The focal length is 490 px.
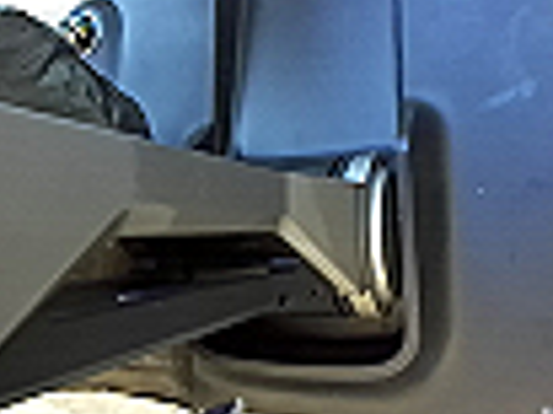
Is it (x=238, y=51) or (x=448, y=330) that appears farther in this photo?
(x=238, y=51)

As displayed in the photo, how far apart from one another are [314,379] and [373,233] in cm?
14.2

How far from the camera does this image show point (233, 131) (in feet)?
1.633

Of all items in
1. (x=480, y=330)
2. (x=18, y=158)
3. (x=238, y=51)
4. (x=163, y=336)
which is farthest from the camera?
(x=238, y=51)

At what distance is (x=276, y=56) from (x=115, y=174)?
0.356 metres

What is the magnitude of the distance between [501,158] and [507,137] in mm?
17

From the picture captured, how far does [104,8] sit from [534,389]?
1.819 ft

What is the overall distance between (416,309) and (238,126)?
10.05 inches

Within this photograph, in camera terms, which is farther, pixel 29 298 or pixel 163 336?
pixel 163 336

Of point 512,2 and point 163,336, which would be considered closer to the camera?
point 163,336

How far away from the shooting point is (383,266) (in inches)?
12.63

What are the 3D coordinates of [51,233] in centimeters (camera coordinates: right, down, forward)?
(-6.2, 0.7, 14.2)

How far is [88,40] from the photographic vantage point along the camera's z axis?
561mm

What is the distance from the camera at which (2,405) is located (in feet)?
0.456

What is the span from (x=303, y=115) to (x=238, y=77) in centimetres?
9.3

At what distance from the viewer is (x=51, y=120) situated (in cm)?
14.6

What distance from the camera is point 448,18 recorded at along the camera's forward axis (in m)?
0.387

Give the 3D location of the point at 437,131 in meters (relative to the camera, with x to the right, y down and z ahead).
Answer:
(0.128, -0.060, 0.376)

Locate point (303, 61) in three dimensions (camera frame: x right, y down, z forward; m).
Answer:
(0.026, -0.140, 0.465)

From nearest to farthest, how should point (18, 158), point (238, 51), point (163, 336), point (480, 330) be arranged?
point (18, 158) < point (163, 336) < point (480, 330) < point (238, 51)

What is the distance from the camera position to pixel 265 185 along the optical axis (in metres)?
0.240

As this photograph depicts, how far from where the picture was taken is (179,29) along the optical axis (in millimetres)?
512

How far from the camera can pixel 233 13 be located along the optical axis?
504 millimetres
